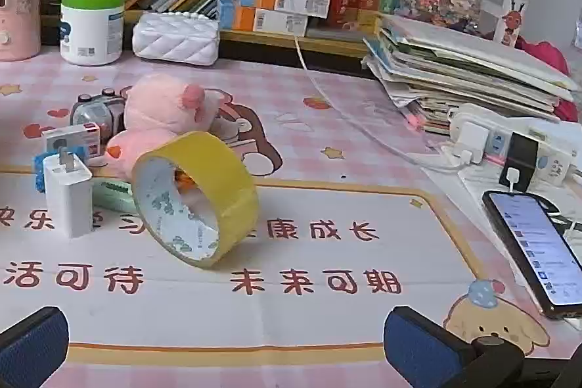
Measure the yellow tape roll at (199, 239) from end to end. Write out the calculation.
True span ≈ 8.4 cm
Edges: (154, 149), (236, 243)
Span in the image = √((236 − 154)² + (243 − 149)²) = 125 px
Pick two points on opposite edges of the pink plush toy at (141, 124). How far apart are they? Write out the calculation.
True span ≈ 10.0 cm
Edges: (107, 147), (200, 86)
Span in the image = √((200 − 107)² + (147 − 86)²) = 111 px
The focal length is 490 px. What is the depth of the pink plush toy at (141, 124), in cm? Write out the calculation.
Distance = focal length × true span ÷ span in the image = 490 × 10.0 ÷ 111 = 44.1 cm
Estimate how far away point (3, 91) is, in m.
0.563
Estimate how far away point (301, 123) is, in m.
0.588
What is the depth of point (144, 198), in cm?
36.9
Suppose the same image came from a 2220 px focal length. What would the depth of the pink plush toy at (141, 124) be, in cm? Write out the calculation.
Distance = focal length × true span ÷ span in the image = 2220 × 10.0 ÷ 111 = 200.0 cm
